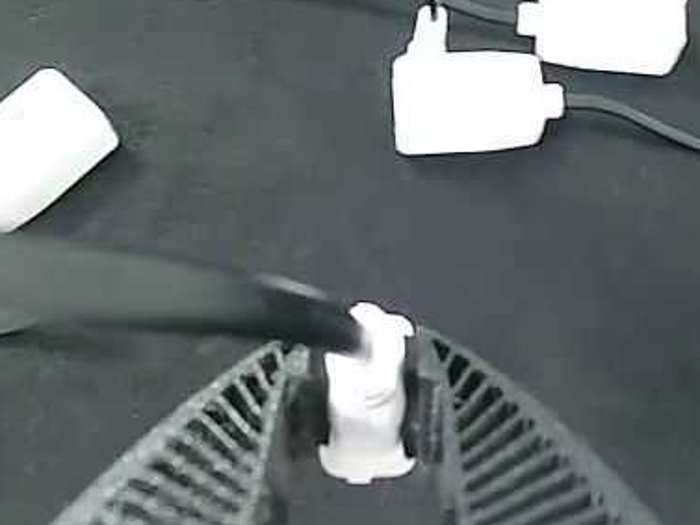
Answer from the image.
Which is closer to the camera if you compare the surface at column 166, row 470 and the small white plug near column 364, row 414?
The surface at column 166, row 470

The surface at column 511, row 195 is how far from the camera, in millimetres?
269 mm

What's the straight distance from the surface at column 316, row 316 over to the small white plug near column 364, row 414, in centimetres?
3.3 cm

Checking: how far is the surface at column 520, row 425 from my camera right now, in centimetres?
10.6 cm

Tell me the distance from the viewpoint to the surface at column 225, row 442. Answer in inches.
4.1 in

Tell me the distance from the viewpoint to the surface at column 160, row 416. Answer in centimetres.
25.4 cm

